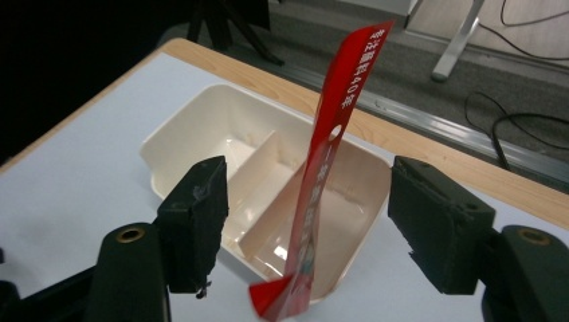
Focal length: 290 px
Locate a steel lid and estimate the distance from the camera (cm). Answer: No steel lid in this image
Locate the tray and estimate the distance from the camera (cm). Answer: column 201, row 126, 36.7 cm
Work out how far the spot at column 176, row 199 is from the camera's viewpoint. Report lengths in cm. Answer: 7.3
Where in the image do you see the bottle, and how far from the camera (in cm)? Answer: No bottle in view
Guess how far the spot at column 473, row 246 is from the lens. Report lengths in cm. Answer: 6.8
